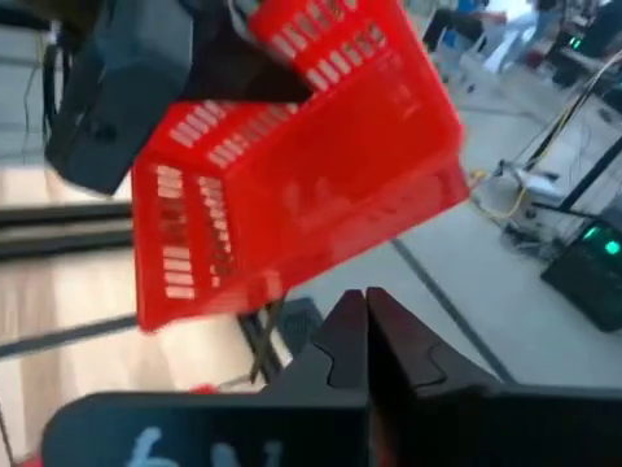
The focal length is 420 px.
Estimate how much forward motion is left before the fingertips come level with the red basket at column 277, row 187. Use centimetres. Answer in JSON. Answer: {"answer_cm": 13.4}
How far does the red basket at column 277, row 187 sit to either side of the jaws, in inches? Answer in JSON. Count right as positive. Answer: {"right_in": -1.3}
